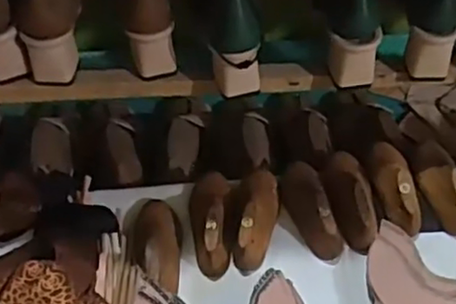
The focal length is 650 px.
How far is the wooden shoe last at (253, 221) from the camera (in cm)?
76.8
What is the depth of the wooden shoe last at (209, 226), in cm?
76.9
